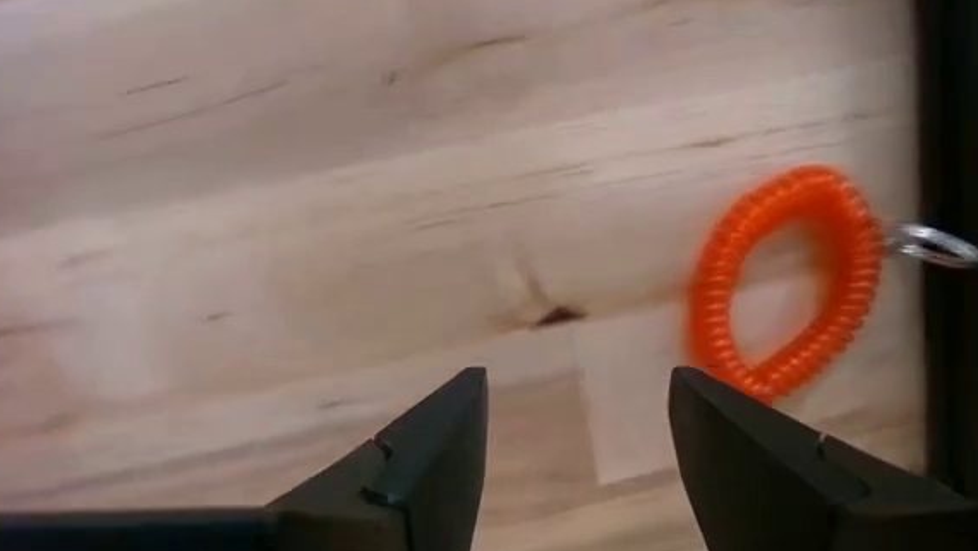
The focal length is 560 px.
<question>From the tips of the fingers, how far forward along the approach axis is the black frame rail located at <970, 326>? [centimeters]</question>
<answer>3.7 centimetres</answer>
<question>How far must the arm move sideways so the gripper is aligned with the black frame rail located at <970, 326>? [centimeters]</question>
<answer>10.5 centimetres right</answer>
